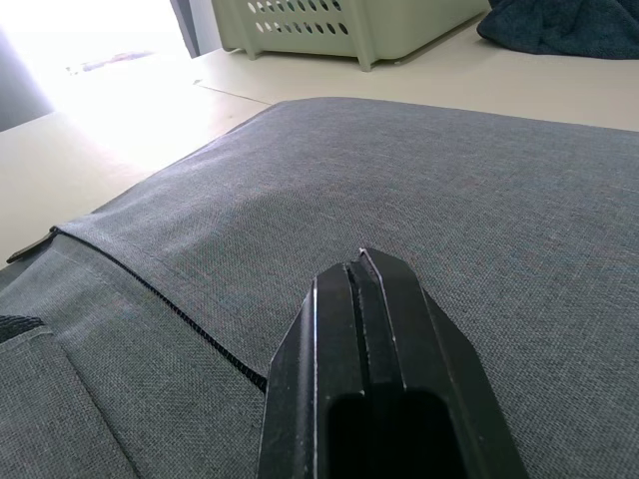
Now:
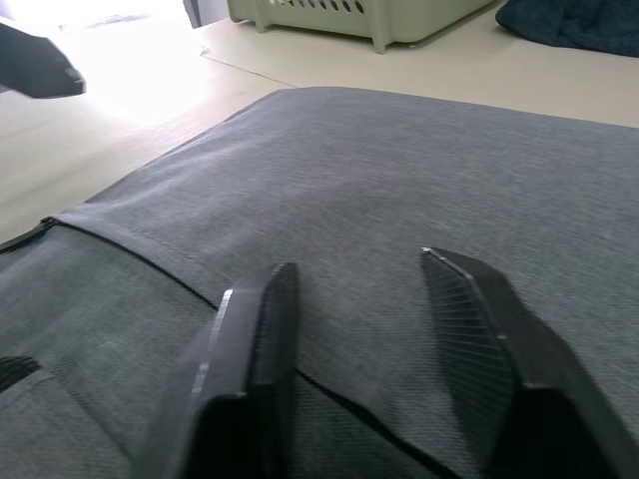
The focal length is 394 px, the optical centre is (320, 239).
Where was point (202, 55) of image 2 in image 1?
[195, 84]
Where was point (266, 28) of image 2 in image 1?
[256, 55]
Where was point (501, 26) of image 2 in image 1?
[483, 38]
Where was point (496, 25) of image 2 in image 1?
[479, 38]
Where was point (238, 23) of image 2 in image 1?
[230, 52]
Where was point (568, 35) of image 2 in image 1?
[549, 42]
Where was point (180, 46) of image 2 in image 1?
[174, 77]
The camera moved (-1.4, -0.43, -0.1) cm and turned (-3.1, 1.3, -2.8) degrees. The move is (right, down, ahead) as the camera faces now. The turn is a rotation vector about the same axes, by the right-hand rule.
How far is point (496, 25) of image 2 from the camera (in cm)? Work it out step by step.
Same point in image 1: (479, 38)
Lens distortion: small
Without the rotation = (479, 38) rotated by (3.1, -1.3, 2.8) degrees = (483, 20)
Parallax in x = 483 - 496 = -13 px
Pixels from centre = 483 - 320 = 163 px
Depth = (focal length * move right - pixels from centre * move ahead) / parallax = (394 * (-1.4) - 163 * (-0.1)) / (-13) = (-551.6 - (-16.3)) / (-13) = -535.3 / (-13) = 41.2 cm
